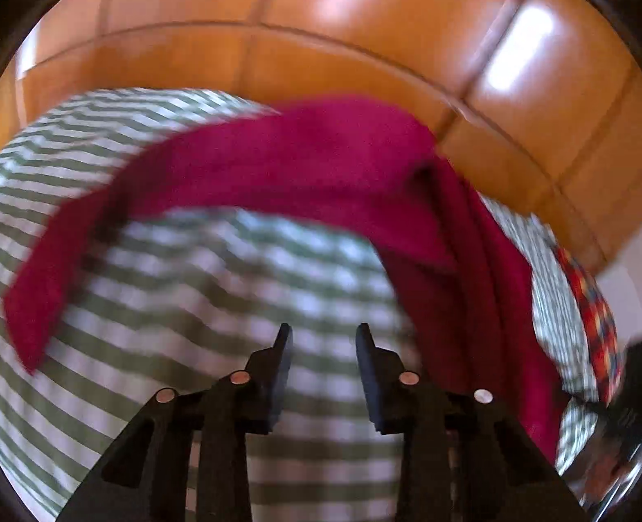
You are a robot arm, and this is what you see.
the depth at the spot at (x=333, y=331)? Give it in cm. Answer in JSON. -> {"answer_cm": 18.0}
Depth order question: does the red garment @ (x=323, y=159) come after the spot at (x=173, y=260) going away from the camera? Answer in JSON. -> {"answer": true}
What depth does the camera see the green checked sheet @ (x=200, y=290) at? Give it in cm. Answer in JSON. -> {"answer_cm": 16.1}
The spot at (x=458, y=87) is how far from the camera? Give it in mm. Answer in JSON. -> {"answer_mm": 337}
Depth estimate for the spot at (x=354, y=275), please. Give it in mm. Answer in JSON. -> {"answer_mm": 216}
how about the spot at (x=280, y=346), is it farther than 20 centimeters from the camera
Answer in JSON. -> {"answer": false}
